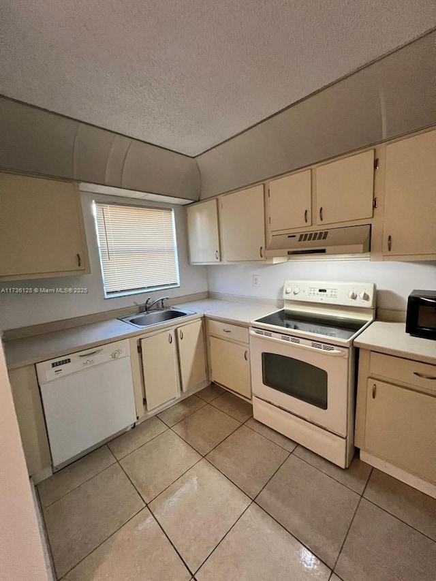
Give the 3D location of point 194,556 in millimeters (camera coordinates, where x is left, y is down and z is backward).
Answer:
(120, 1365, -1208)

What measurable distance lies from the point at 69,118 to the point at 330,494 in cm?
305

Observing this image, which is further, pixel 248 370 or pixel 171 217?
pixel 171 217

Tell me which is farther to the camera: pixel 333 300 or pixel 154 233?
pixel 154 233

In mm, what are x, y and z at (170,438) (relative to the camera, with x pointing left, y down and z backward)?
(402, 1256, -2002)

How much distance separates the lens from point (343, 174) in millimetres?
1678

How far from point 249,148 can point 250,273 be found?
126cm

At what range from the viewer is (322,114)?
1.62 m

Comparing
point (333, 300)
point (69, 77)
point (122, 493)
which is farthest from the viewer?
point (333, 300)

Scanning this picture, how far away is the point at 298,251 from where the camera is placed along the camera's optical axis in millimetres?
1906

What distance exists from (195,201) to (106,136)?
115 cm

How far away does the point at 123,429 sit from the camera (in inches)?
82.0

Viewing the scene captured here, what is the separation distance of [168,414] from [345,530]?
61.6 inches

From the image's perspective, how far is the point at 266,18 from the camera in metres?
1.05

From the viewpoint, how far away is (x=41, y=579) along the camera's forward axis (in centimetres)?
73

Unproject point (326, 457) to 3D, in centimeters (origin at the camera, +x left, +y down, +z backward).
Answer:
(-78, 120, -169)

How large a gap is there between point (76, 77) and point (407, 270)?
2.46 m

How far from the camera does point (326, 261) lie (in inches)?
84.4

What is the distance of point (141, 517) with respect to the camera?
141 centimetres

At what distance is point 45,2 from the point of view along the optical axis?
91cm

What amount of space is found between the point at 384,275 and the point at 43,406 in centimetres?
268

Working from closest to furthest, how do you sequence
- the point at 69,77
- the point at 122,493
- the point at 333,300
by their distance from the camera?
the point at 69,77
the point at 122,493
the point at 333,300

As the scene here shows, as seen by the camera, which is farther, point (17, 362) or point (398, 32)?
point (17, 362)
